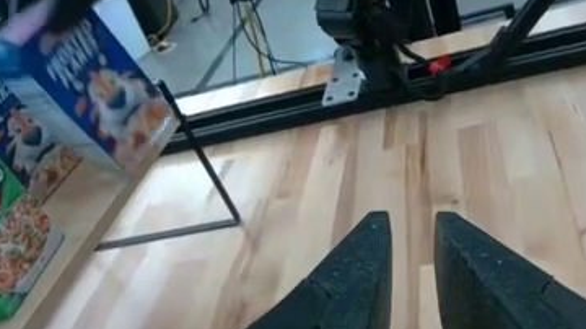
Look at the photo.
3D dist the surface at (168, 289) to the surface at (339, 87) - 33.8 centimeters
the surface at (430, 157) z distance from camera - 55.6 centimeters
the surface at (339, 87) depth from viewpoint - 71.4 centimeters
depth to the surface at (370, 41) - 64.1 centimeters
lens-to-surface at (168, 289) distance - 54.7 centimeters
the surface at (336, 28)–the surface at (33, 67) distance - 34.9 centimeters
